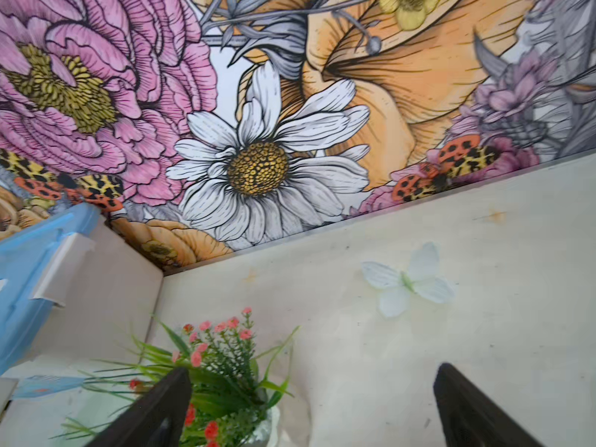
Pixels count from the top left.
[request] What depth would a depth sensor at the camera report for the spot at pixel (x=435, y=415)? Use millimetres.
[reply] I'd say 237mm.
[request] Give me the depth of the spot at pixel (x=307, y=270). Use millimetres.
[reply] The spot at pixel (x=307, y=270) sits about 403mm away.
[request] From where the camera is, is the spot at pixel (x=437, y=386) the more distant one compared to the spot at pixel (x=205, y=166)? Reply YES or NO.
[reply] NO
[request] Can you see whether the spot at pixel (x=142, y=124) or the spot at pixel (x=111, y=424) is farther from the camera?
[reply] The spot at pixel (x=142, y=124), I'd say.
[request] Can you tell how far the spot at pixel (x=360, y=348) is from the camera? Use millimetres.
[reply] 302mm from the camera.
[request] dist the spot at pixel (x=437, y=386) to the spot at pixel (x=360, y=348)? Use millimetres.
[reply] That's roughly 232mm.
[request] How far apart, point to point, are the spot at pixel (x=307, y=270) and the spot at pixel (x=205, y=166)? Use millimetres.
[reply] ~211mm
